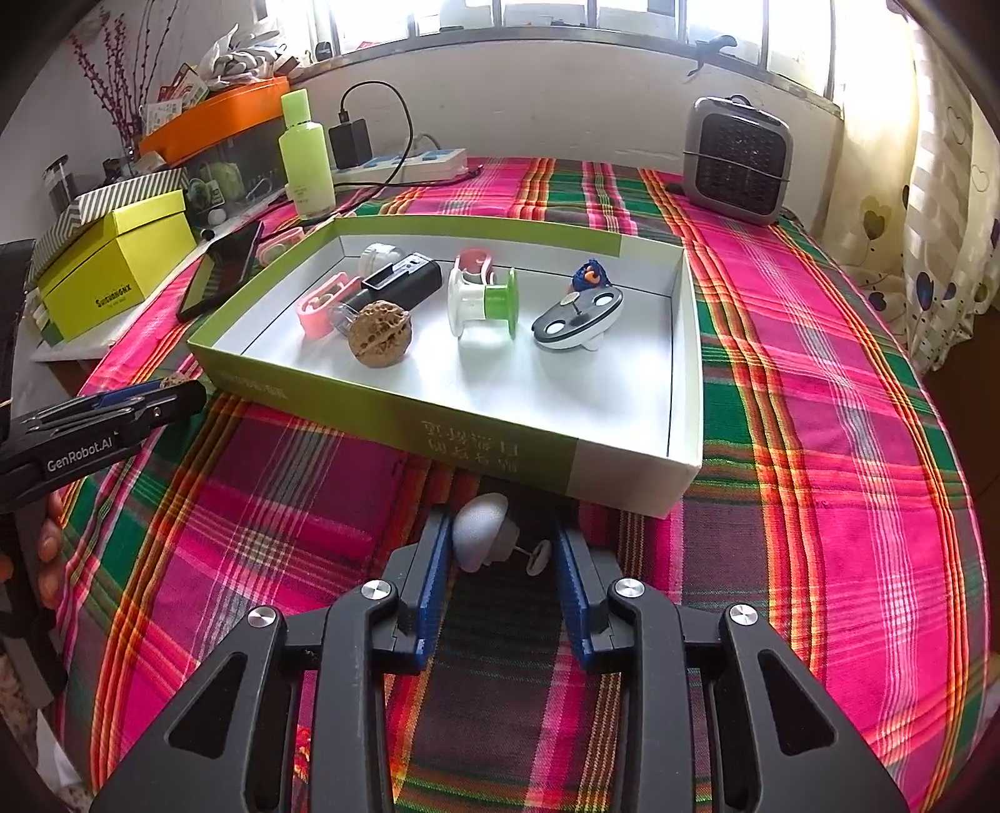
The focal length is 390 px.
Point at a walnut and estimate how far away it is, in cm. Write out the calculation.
Position in the image: (380, 334)
Opposite edges: (363, 363), (397, 305)
Size in the image = sqrt((397 - 363)^2 + (363 - 305)^2) = 67 px
Actual size ≈ 3.0 cm
Depth = focal length * actual size / size in the image = 390 * 3.0 / 67 = 17.5 cm
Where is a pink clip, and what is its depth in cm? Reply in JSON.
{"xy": [314, 309], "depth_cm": 19.9}
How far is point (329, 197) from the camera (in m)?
0.344
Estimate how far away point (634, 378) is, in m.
0.167
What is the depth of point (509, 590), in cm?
11.5
